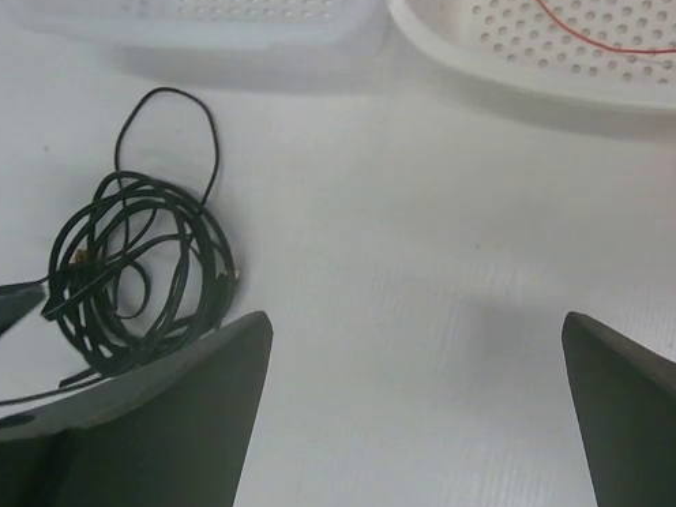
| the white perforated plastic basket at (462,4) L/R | Right |
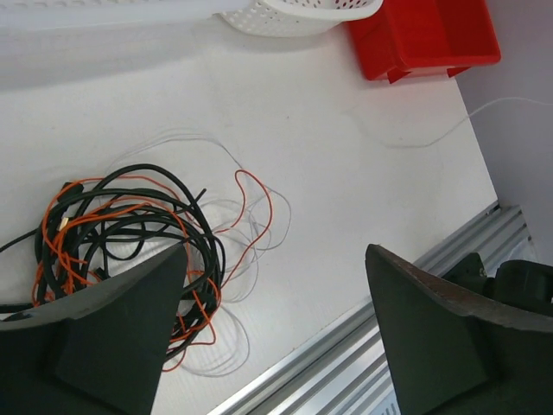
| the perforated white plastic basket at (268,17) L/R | Left |
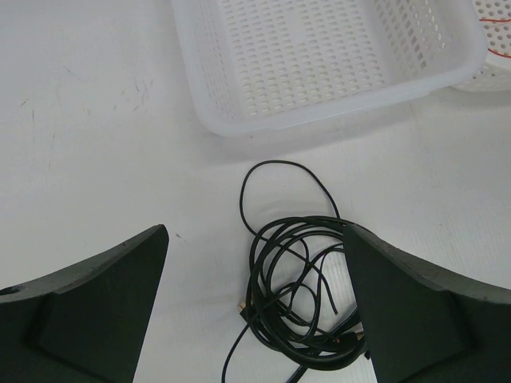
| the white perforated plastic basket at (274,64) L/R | Right |
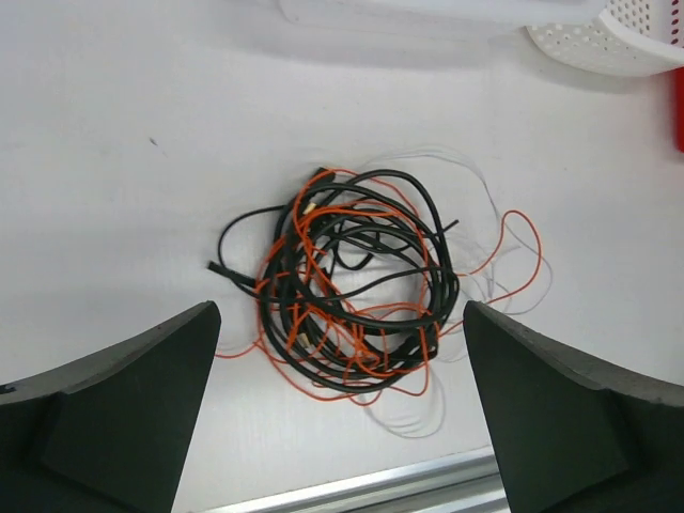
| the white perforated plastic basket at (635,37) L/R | Right |
